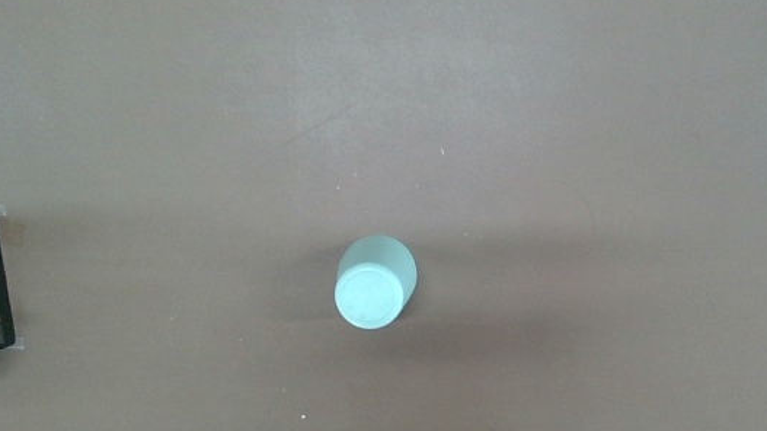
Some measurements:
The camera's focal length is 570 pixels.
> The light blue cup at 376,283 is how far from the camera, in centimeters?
45.7 cm
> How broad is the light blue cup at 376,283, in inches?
2.5 in
